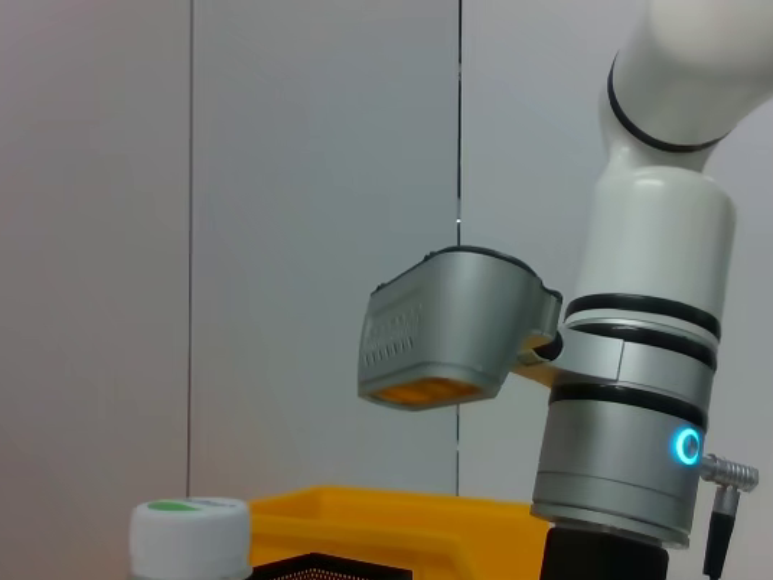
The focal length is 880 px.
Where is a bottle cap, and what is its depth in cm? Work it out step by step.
Location: (192, 540)
Edge pixels: (130, 540), (248, 540)
Span in the image = 248 - 130 = 118 px
Physical span ≈ 3.1 cm
Depth = focal length × physical span / span in the image = 880 × 3.1 / 118 = 23.1 cm
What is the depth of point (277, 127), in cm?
72.2
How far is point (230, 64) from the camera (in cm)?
67.6
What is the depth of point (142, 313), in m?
0.600
